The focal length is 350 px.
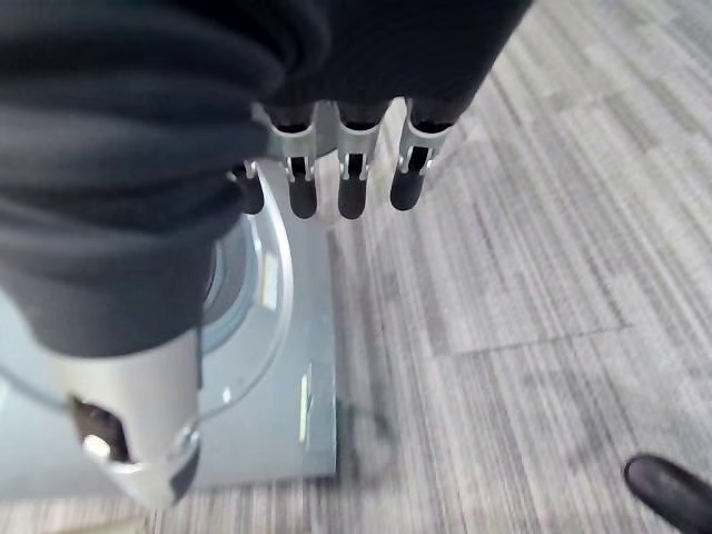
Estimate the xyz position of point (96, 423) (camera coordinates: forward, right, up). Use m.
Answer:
(0.085, -0.062, -0.033)

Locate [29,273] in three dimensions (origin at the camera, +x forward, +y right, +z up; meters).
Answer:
(0.060, -0.055, 0.002)

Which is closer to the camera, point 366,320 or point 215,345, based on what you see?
point 215,345

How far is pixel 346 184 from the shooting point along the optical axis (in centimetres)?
16.8

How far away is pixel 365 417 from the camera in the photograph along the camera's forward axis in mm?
552

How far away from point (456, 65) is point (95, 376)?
102mm

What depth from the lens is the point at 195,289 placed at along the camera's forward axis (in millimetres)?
79

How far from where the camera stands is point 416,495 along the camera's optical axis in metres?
0.479

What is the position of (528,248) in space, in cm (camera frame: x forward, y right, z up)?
(57.1, 29.5, 6.3)

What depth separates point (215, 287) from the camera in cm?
42.2

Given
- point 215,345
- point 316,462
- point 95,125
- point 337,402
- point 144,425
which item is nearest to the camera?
point 95,125

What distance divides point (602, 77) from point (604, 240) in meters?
0.371

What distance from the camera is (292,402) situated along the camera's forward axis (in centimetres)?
45.6

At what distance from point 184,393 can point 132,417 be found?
12 mm

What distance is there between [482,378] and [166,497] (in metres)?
0.485

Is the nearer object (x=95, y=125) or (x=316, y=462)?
(x=95, y=125)

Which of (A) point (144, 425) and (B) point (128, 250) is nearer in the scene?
(B) point (128, 250)

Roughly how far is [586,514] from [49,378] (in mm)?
552

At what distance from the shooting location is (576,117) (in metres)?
0.647

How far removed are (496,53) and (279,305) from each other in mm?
448

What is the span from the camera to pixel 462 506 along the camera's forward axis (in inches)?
17.94

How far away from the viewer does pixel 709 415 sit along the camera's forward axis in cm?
40.2

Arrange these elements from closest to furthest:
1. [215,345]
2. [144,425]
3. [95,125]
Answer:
[95,125] < [144,425] < [215,345]
